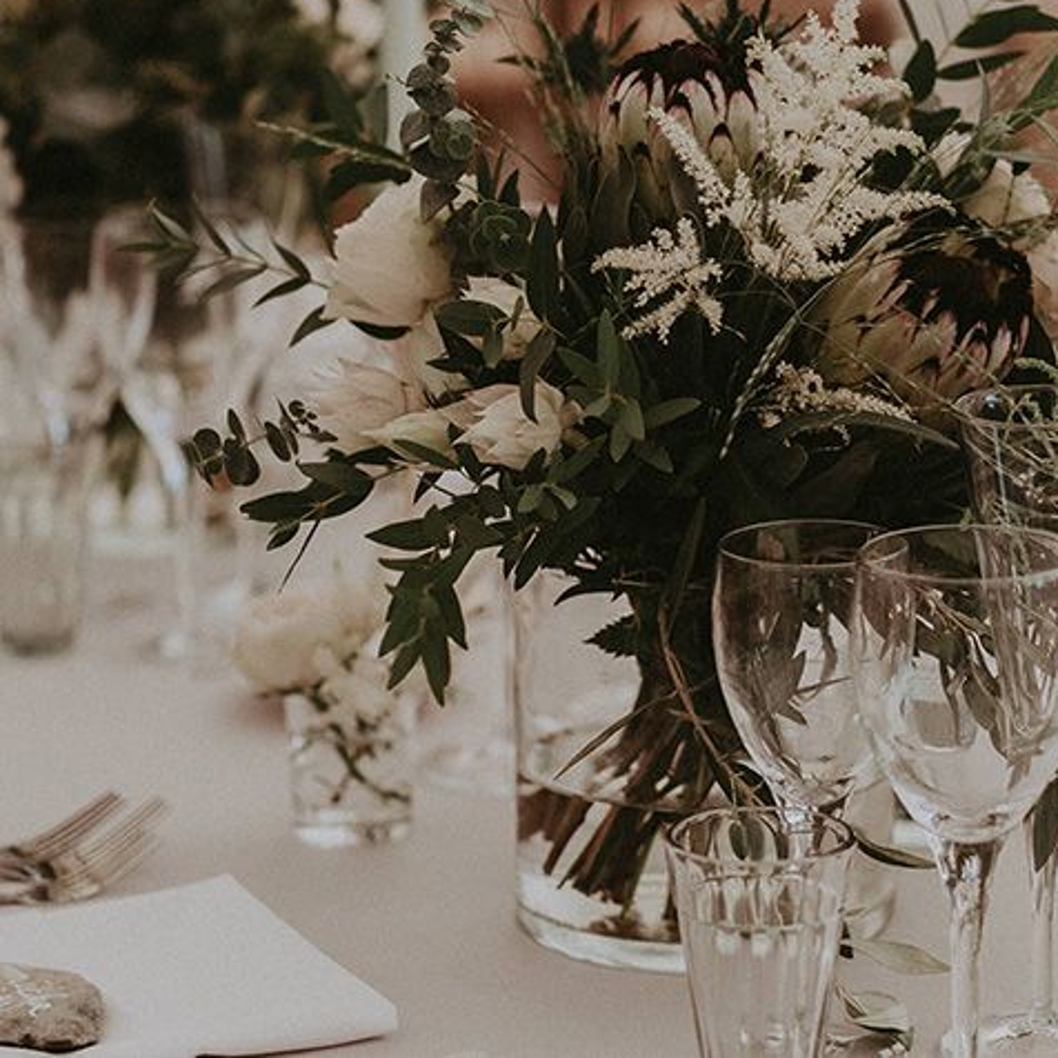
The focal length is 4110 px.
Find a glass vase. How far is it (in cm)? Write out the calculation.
Position in the image: (596, 787)
Endpoints: (556, 583), (619, 965)
Size in the image = sqrt((619 - 556)^2 + (965 - 583)^2) = 387 px
True size ≈ 14.4 cm
Depth = focal length * true size / size in the image = 4110 * 14.4 / 387 = 152.9 cm
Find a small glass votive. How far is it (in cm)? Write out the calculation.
Position in the image: (352, 756)
Endpoints: (350, 845), (356, 656)
Size in the image = sqrt((356 - 350)^2 + (845 - 656)^2) = 189 px
True size ≈ 7.5 cm
Depth = focal length * true size / size in the image = 4110 * 7.5 / 189 = 163.1 cm
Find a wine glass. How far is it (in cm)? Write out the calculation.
Position in the image: (172, 407)
Endpoints: (141, 212), (221, 665)
Size in the image = sqrt((221 - 141)^2 + (665 - 212)^2) = 460 px
True size ≈ 21.2 cm
Depth = focal length * true size / size in the image = 4110 * 21.2 / 460 = 189.4 cm
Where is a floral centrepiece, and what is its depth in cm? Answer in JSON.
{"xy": [761, 347], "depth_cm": 144.7}
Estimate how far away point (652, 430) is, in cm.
143.3
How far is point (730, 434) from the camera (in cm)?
144.2
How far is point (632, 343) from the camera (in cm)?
144.7
